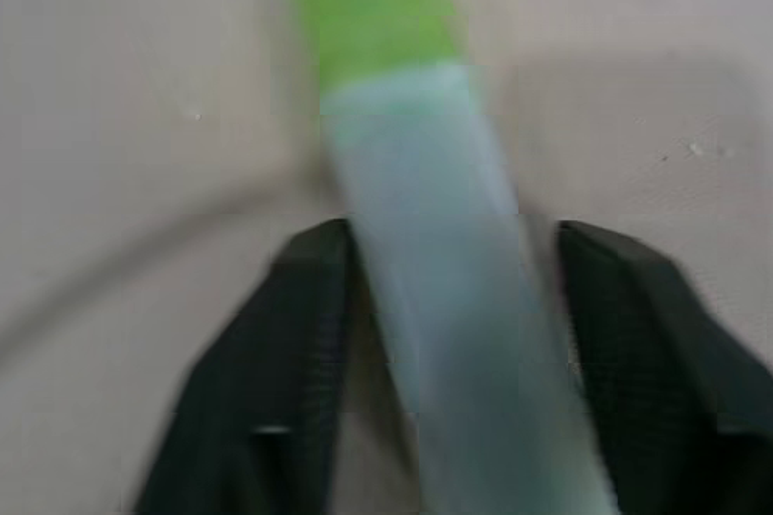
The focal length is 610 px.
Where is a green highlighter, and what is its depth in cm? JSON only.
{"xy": [514, 483], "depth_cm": 8.1}
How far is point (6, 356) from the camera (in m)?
0.090
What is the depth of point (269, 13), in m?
0.103
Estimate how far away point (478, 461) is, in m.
0.081
